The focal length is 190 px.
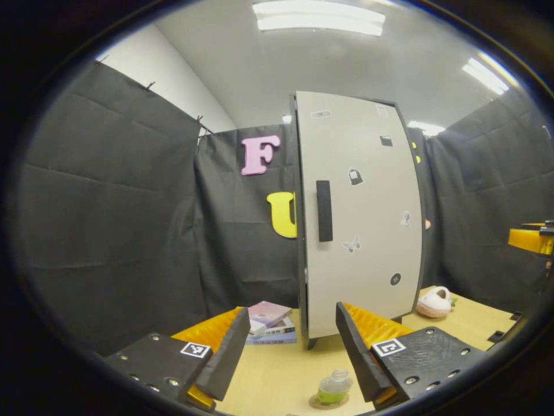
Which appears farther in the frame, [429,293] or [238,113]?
[238,113]

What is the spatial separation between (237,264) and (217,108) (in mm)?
2681

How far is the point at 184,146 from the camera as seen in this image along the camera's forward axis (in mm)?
1182

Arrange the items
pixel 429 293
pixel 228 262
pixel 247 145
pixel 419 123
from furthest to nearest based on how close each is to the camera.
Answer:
1. pixel 419 123
2. pixel 247 145
3. pixel 228 262
4. pixel 429 293

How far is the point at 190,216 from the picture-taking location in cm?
115.0

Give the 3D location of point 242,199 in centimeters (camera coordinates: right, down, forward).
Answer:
(-24.0, -7.0, 124.7)

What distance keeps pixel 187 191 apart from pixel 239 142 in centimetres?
61.0

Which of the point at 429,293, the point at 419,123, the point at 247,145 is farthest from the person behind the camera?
the point at 419,123

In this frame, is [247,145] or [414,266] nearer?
[414,266]

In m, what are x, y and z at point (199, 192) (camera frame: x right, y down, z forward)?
(-0.560, -0.131, 1.254)

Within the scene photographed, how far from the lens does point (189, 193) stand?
3.964 feet

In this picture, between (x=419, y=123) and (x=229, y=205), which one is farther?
(x=419, y=123)

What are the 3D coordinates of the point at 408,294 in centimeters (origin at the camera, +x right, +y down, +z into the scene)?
(39.0, 29.7, 38.9)

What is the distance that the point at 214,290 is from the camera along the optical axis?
1086 mm

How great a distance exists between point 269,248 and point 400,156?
0.915 metres

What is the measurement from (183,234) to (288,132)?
1.159 meters

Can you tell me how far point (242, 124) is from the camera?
11.104 feet

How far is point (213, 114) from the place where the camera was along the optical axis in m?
2.349

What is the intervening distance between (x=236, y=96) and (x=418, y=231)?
3127mm

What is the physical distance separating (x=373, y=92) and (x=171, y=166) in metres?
2.789

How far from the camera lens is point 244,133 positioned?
1.426m

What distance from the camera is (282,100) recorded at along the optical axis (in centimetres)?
260.0

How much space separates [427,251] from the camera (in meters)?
0.872
